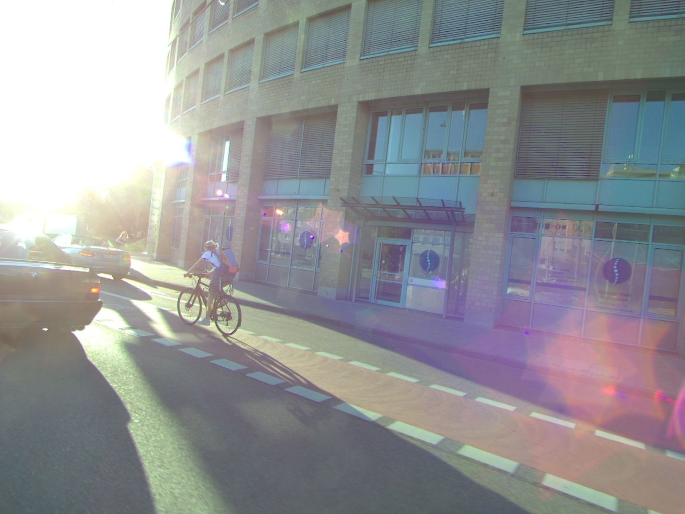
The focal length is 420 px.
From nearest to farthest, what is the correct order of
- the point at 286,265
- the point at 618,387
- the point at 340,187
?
1. the point at 618,387
2. the point at 340,187
3. the point at 286,265

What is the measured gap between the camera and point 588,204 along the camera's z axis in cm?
1143

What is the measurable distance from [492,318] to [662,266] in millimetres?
4606

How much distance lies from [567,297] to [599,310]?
85 cm

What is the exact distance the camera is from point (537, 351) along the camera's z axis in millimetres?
9182

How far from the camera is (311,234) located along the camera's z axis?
17032mm

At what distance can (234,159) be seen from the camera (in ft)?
68.2

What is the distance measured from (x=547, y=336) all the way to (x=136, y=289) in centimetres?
1241

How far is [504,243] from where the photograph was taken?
12.0 m

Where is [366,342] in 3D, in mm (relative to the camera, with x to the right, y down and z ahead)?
(514, 1729, 8803)

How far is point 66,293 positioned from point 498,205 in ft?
34.3

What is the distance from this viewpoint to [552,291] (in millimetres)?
11926

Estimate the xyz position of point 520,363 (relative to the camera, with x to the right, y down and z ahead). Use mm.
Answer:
(3514, 2020, 8081)

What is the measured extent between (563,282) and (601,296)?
103 centimetres

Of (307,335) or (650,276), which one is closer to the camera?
(307,335)

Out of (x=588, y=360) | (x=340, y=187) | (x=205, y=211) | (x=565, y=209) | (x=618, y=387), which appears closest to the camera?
(x=618, y=387)

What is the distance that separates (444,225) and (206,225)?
46.5ft

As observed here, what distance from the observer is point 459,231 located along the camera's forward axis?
1321cm

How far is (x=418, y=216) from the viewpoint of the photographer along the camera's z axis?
14.1m

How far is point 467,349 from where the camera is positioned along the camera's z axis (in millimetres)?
8892

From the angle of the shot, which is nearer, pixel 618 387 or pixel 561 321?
pixel 618 387

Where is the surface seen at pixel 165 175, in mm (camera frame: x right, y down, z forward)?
(-10839, -4786, 26958)
